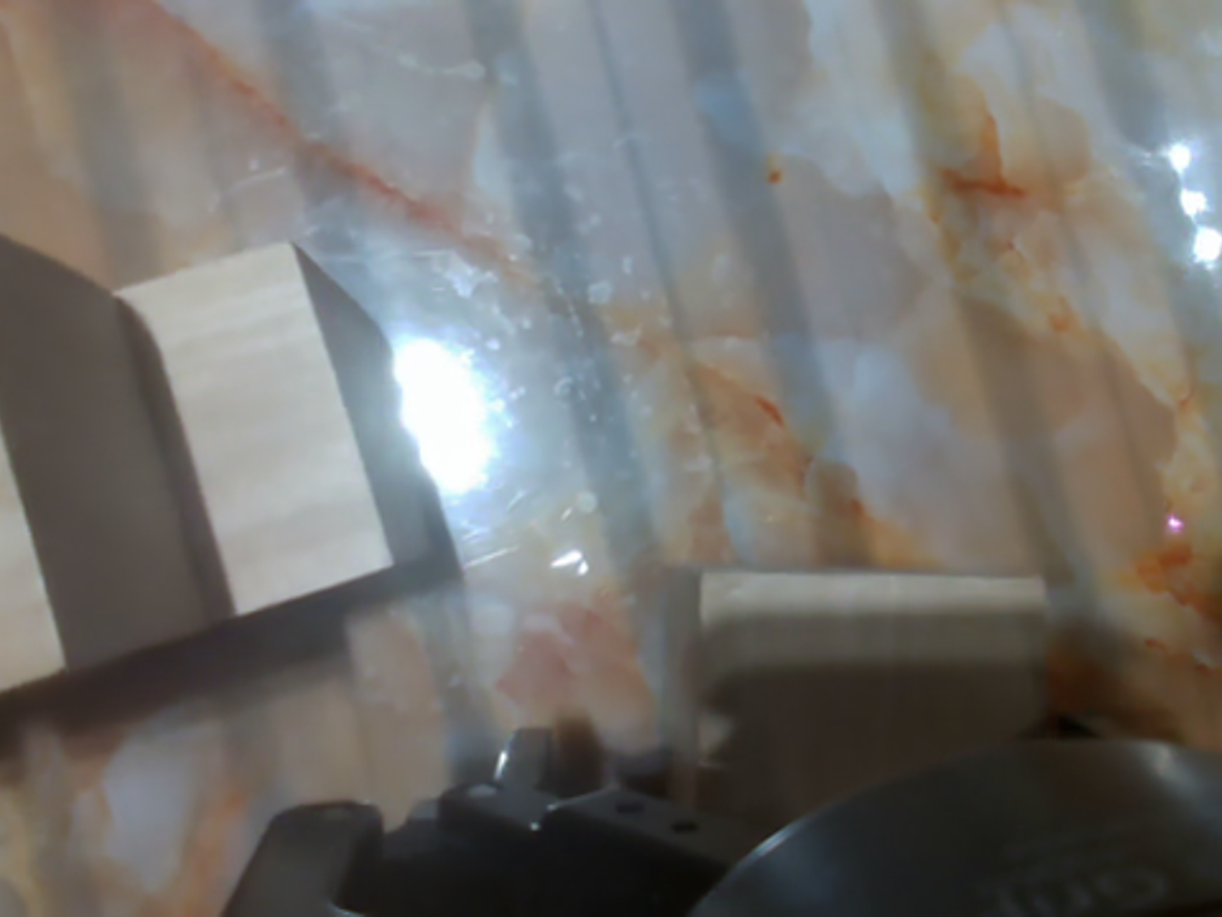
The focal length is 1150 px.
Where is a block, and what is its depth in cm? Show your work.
Location: (286, 411)
Edges: (233, 257), (339, 581)
Apparent size = √((339 - 233)² + (581 - 257)²) = 341 px
Physical size ≈ 5.8 cm
Depth = focal length × physical size / apparent size = 1150 × 5.8 / 341 = 19.6 cm
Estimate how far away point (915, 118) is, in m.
0.260
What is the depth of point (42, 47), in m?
0.256
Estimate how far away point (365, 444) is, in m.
0.202
